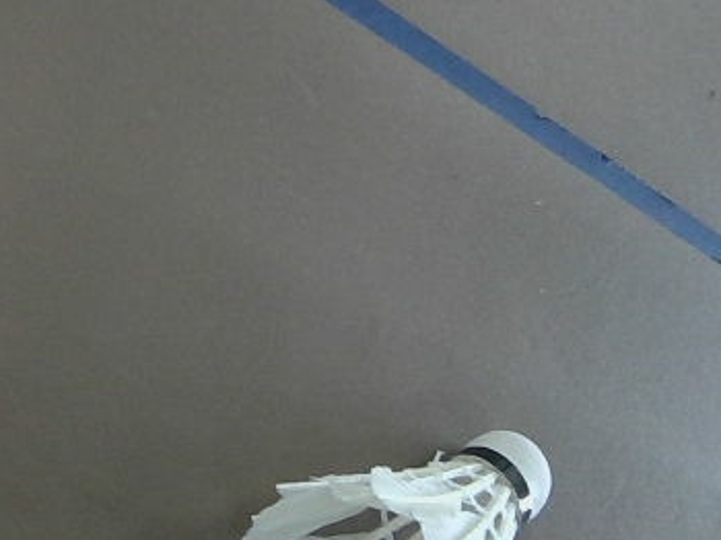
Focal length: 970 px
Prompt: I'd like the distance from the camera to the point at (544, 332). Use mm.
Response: I'd estimate 312 mm.

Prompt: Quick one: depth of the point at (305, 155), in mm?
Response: 270 mm or so.

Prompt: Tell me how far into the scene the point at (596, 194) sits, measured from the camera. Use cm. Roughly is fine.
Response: Approximately 33 cm.

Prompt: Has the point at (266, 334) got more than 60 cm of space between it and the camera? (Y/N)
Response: N.

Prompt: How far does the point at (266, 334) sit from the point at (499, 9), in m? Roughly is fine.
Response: It comes to 0.13 m.

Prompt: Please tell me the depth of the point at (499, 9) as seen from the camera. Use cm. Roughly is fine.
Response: I'd estimate 31 cm.

